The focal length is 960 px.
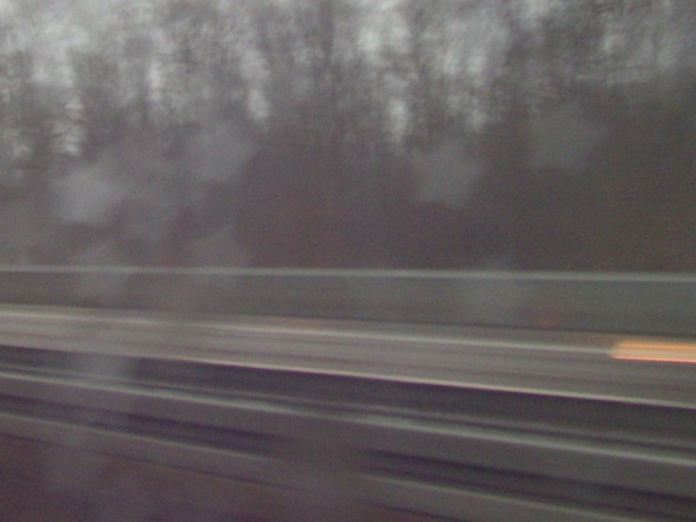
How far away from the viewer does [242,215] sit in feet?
13.5

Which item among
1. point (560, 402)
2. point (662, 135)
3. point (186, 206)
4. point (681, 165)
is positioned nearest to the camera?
point (560, 402)

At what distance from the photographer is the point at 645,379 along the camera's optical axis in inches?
140

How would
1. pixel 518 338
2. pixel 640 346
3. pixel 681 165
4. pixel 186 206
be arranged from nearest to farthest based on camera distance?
pixel 640 346, pixel 518 338, pixel 186 206, pixel 681 165

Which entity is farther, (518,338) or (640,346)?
(518,338)

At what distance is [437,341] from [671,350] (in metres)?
0.79

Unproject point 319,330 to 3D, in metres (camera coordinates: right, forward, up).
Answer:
(-0.12, 3.88, -0.26)

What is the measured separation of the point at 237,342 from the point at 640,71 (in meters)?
38.2

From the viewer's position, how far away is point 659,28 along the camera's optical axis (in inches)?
1534

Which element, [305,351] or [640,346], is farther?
[305,351]

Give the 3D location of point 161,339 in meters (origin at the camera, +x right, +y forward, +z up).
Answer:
(-0.85, 4.33, -0.35)

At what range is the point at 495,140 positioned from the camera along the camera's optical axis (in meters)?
39.0

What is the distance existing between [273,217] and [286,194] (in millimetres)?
118

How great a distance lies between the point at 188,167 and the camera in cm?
433

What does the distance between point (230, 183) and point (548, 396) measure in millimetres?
1506

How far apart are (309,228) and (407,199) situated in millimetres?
468

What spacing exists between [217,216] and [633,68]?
38.8 metres

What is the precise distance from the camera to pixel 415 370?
3916mm

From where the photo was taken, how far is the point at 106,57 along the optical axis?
61.9m

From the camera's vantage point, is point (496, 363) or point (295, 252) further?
point (295, 252)

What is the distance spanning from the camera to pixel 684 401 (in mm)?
3825

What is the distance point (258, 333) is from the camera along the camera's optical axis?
403cm

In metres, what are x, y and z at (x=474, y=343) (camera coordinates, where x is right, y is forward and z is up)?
(0.44, 3.68, -0.29)
